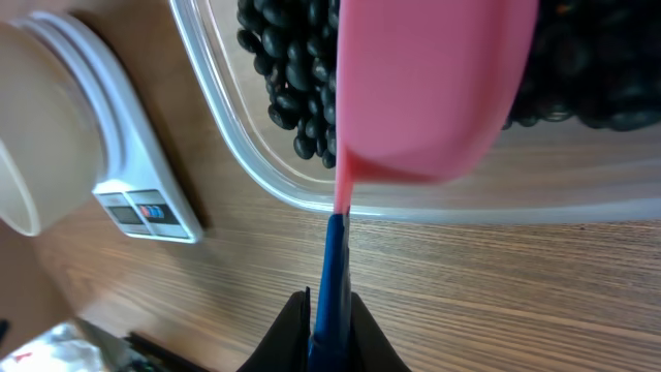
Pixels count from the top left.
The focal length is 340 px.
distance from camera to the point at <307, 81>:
11.7 centimeters
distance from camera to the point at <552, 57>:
8.6 centimeters
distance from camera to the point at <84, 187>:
26.0 centimeters
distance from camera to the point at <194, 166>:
28.3 centimeters
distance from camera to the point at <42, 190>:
22.3 centimeters
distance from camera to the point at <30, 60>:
21.9 centimeters
